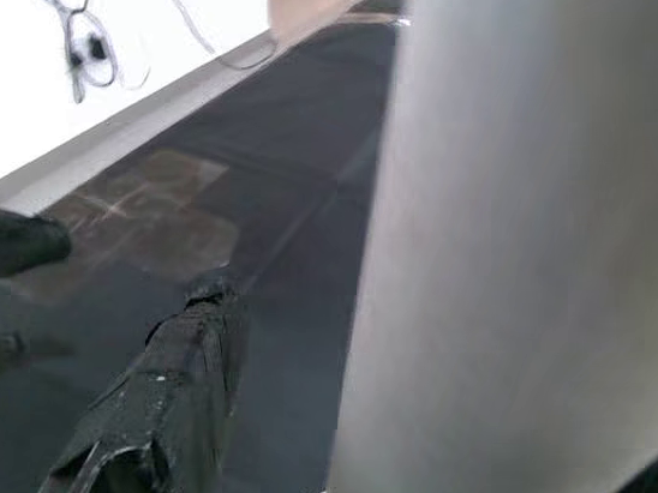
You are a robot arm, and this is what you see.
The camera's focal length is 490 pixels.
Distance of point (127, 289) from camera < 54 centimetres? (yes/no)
Yes.
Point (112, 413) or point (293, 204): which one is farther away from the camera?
Point (293, 204).
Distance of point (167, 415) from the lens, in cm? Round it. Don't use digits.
Six centimetres.
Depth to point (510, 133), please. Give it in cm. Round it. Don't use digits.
Four centimetres.
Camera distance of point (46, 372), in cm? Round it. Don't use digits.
Twenty centimetres.
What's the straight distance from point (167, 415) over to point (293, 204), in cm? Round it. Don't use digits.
Twenty-three centimetres.
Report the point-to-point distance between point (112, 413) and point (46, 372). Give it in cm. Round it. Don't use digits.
Sixteen centimetres.
